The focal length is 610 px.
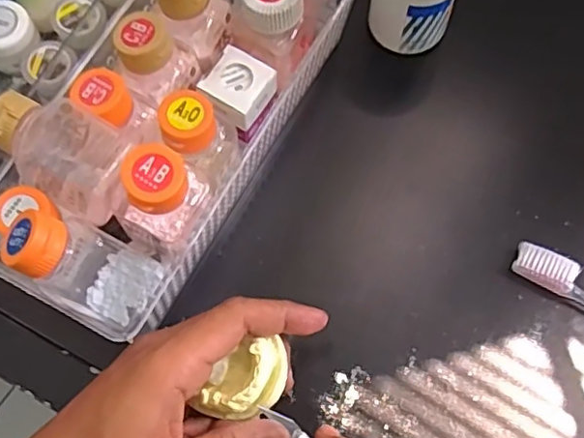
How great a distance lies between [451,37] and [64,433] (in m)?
0.545

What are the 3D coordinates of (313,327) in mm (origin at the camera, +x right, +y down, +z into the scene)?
(12, 58, 317)

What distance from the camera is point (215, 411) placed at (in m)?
0.303

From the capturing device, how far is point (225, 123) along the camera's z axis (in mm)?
363

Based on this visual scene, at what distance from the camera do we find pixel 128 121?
0.351m

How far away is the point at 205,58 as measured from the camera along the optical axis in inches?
15.29

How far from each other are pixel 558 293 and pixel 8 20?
38.0cm

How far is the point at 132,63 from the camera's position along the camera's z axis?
0.353 meters

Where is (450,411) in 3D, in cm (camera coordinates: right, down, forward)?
(9.1, 11.1, 33.9)

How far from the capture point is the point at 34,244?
0.275 m

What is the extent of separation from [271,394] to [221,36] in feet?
0.720

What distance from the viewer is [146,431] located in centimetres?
26.7

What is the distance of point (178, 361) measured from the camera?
279 millimetres

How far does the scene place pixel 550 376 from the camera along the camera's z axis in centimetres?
34.5

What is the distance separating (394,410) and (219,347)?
0.382ft

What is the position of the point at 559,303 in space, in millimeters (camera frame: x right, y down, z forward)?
(161, 52, 366)

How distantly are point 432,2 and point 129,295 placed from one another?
0.250 meters

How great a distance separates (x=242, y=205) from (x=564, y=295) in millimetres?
203
